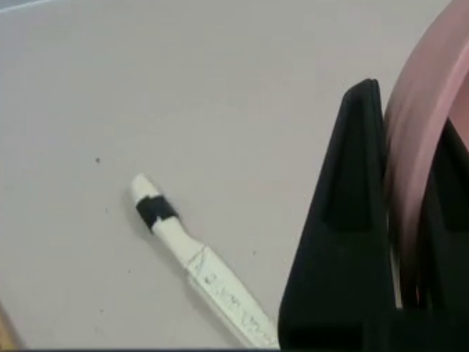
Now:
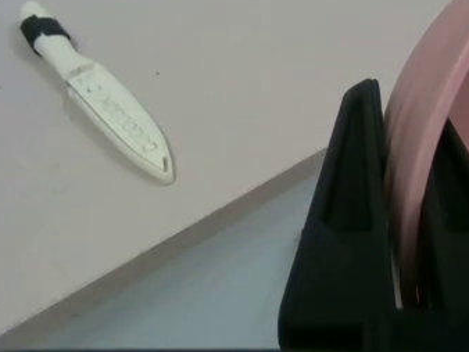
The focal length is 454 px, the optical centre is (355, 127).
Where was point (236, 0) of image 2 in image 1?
[306, 152]
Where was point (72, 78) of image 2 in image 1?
[190, 265]
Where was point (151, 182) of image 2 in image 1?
out of view
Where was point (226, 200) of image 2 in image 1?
out of view
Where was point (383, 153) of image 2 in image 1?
on the gripper
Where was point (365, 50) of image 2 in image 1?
hidden
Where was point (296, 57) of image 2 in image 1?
hidden
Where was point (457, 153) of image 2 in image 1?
on the gripper
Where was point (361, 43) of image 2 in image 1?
hidden
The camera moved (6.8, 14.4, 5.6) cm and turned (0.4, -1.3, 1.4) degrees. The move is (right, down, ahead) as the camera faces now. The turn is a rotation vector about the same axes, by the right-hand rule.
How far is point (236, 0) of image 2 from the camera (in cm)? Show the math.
Same point in image 1: (306, 152)
Lens distortion: small
With the camera's turn undone = (306, 152) rotated by (-0.4, 1.3, -1.4) degrees = (317, 156)
Disparity in y = 156 - 0 = 156 px
Pixels from centre = 156 - 127 = 29 px
Depth = (focal length * move down - pixels from centre * move ahead) / disparity = (454 * 14.4 - 29 * 5.6) / 156 = (6537.6 - 162.4) / 156 = 6375.2 / 156 = 40.9 cm
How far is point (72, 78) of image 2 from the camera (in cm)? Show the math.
Same point in image 1: (190, 265)
Lens distortion: small
With the camera's turn undone = (190, 265) rotated by (-0.4, 1.3, -1.4) degrees = (205, 271)
Disparity in y = 271 - 78 = 193 px
Pixels from centre = 271 - 127 = 144 px
Depth = (focal length * move down - pixels from centre * move ahead) / disparity = (454 * 14.4 - 144 * 5.6) / 193 = (6537.6 - 806.4) / 193 = 5731.2 / 193 = 29.7 cm
